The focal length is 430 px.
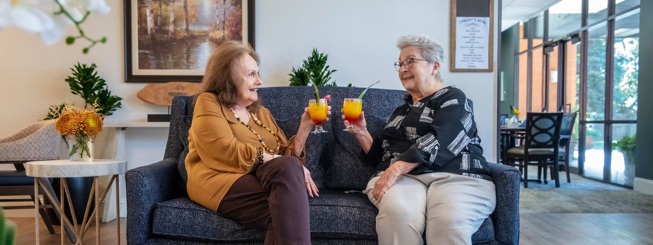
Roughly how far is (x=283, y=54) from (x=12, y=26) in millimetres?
2961

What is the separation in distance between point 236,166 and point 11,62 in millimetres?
2604

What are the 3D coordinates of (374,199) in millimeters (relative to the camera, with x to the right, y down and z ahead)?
(209, 332, 1832)

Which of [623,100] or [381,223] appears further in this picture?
[623,100]

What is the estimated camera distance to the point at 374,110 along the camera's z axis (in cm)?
240

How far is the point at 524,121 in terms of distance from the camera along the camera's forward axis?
6.29 metres

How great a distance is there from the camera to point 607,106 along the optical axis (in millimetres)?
5531

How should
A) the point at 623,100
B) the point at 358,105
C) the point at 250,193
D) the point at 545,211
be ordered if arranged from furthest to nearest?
1. the point at 623,100
2. the point at 545,211
3. the point at 358,105
4. the point at 250,193

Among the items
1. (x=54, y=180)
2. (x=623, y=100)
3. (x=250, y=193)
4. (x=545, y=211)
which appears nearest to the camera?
(x=250, y=193)

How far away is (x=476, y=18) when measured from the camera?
124 inches

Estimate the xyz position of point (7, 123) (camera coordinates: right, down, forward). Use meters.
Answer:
(-2.46, 0.01, 3.29)

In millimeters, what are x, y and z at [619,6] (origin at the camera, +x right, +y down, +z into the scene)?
(3602, -1426, 5227)

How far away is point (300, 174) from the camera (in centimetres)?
164

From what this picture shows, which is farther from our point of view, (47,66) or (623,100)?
(623,100)

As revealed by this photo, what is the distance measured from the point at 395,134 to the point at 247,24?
1.68m

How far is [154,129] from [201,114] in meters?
1.72

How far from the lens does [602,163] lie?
18.5 feet

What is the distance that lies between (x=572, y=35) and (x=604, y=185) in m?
2.52

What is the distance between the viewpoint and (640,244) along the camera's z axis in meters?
2.60

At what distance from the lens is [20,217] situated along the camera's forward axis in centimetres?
331

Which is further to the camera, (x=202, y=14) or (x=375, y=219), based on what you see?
(x=202, y=14)

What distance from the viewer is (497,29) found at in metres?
3.15

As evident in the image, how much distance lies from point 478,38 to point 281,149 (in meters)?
1.89
